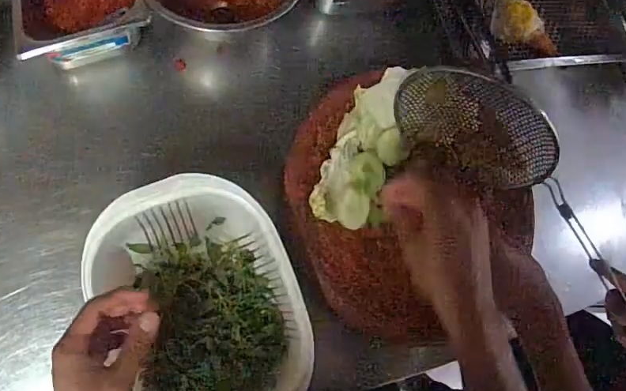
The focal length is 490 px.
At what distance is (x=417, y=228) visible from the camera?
40.5 cm

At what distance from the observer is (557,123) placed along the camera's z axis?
810 millimetres

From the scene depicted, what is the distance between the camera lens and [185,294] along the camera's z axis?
19.56 inches

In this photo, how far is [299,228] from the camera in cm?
52.1

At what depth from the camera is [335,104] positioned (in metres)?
0.586

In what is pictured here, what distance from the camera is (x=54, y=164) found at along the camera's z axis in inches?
21.37

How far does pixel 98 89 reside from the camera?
1.832 ft
